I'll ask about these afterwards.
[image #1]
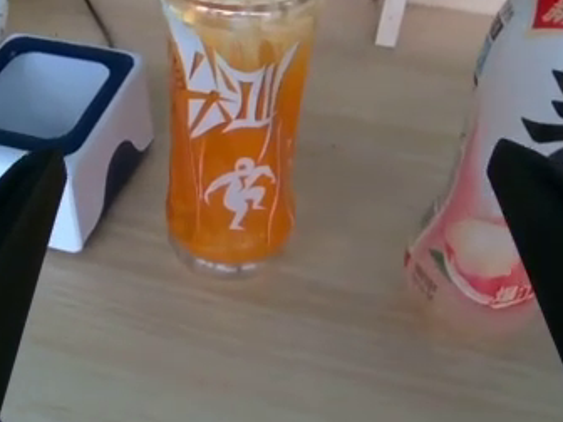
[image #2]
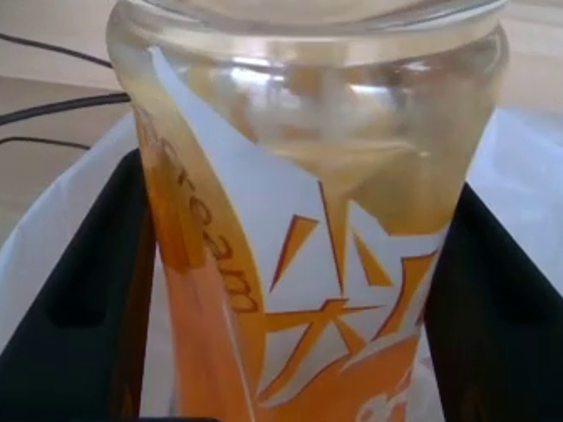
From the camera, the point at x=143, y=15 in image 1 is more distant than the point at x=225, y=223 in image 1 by 10 inches.
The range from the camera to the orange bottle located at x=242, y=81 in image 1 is 8 inches.
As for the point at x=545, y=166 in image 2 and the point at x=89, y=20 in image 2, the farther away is the point at x=89, y=20 in image 2.
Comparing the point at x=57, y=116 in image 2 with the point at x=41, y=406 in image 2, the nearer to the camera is the point at x=41, y=406 in image 2.
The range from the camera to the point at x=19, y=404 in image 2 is 3 inches.
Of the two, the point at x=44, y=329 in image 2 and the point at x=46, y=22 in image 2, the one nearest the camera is the point at x=44, y=329 in image 2.
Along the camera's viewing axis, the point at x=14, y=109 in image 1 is 12 inches out.
